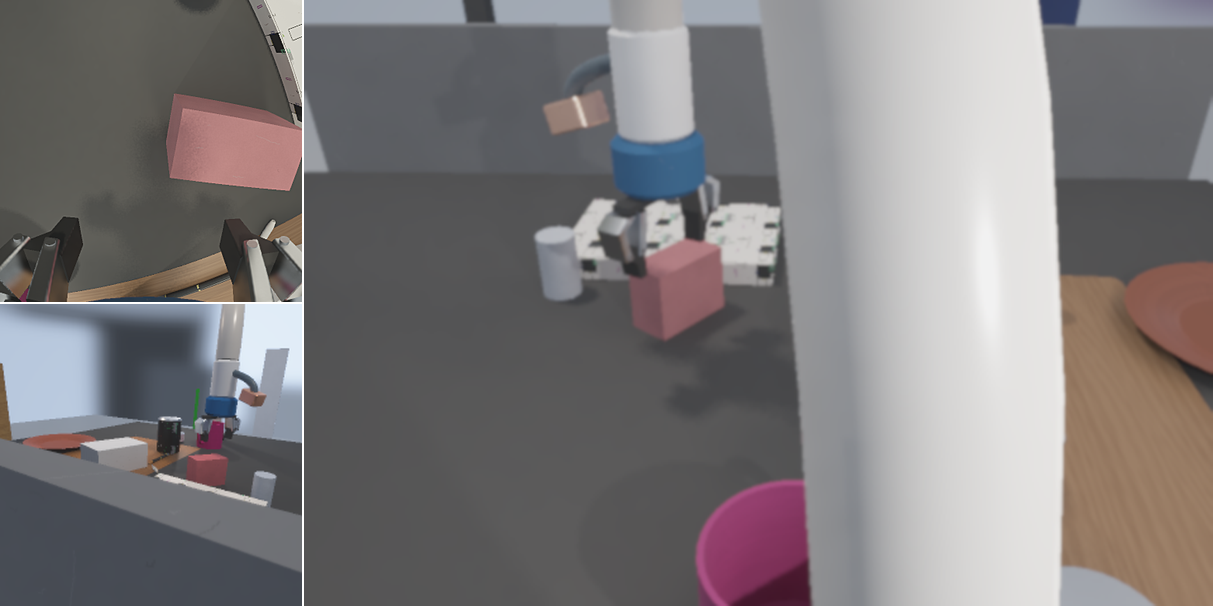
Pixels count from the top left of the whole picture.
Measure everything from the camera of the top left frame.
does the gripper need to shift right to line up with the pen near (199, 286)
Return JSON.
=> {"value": true}
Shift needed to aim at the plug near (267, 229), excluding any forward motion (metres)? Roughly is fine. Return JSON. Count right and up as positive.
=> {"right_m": 0.11, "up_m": -0.07}
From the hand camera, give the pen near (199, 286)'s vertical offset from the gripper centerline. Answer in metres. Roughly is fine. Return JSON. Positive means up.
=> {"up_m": -0.15}
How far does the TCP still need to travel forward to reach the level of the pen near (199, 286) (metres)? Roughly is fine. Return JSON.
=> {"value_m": 0.09}
